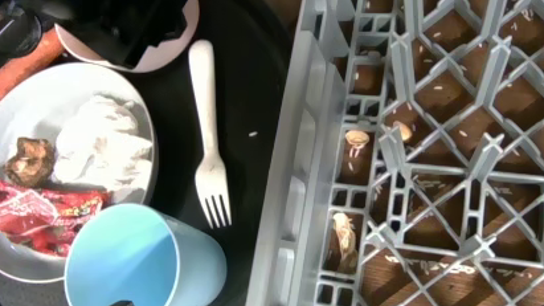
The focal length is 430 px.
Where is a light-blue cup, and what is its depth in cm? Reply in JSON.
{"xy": [146, 261], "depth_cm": 31.0}
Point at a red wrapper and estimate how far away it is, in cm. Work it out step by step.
Pixel: (37, 216)
Opposite edges: (38, 251), (45, 190)
Size in pixels = sqrt((45 - 38)**2 + (251 - 190)**2) = 61 px
Real size ~ 5.0 cm
Depth = focal length * real size / size in pixels = 430 * 5.0 / 61 = 35.2 cm
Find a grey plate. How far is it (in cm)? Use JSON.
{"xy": [44, 102], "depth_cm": 38.4}
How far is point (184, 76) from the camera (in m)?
0.37
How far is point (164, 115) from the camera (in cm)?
36.7
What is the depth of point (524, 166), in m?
0.29
